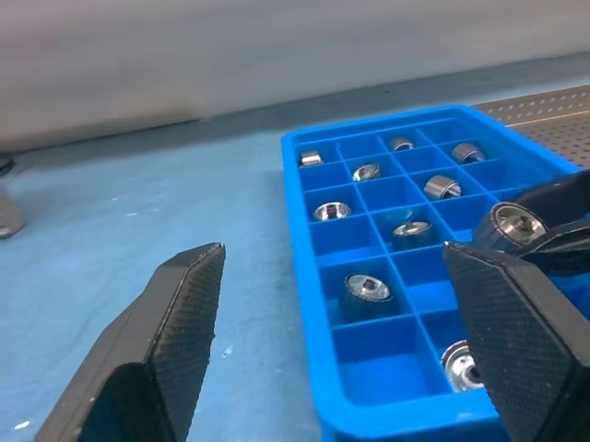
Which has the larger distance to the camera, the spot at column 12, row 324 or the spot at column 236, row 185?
The spot at column 236, row 185 is more distant.
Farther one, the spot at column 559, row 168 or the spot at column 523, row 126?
the spot at column 523, row 126
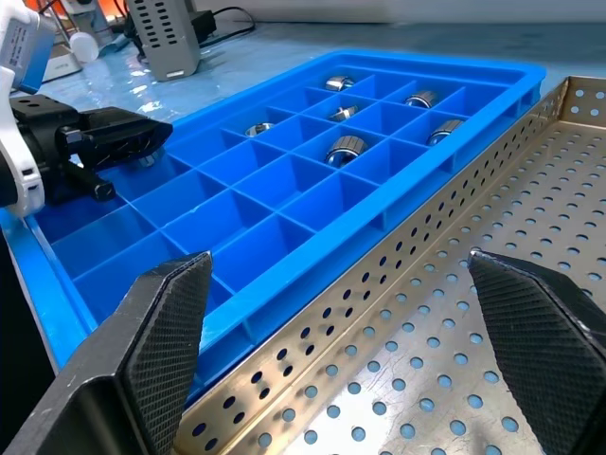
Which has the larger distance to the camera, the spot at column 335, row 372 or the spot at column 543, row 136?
The spot at column 543, row 136 is more distant.
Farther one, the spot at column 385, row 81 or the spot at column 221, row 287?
the spot at column 385, row 81
